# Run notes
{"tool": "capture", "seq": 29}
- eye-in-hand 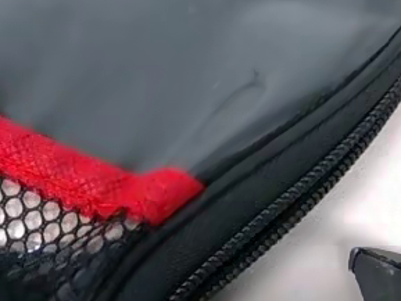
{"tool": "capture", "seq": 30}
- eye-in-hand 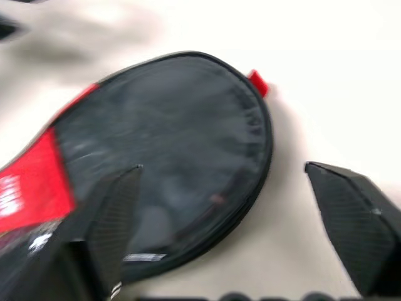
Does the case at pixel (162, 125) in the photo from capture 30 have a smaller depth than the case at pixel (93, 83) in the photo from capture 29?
no

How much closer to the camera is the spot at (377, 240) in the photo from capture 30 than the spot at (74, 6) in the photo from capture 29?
2.4 inches

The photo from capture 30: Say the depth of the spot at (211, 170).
approximately 6.3 inches

